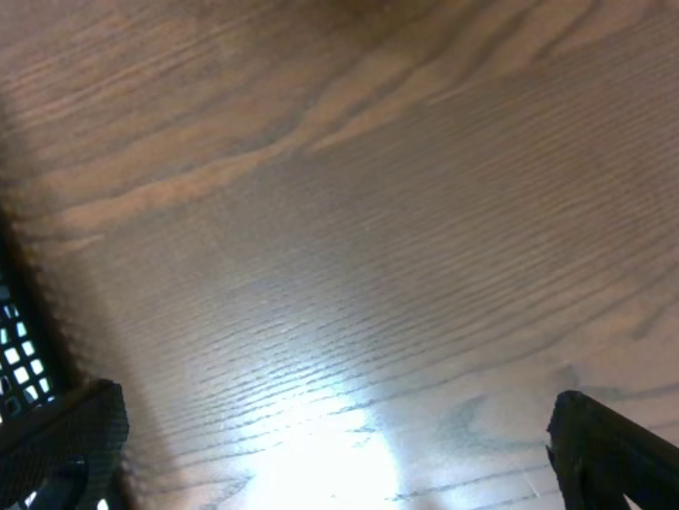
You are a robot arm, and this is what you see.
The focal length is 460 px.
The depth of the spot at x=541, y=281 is 0.281m.
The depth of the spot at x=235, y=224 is 0.283m.
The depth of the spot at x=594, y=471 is 0.081m.
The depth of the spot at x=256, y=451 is 0.300m.
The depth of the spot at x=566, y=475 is 0.090m.
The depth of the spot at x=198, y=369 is 0.295m.
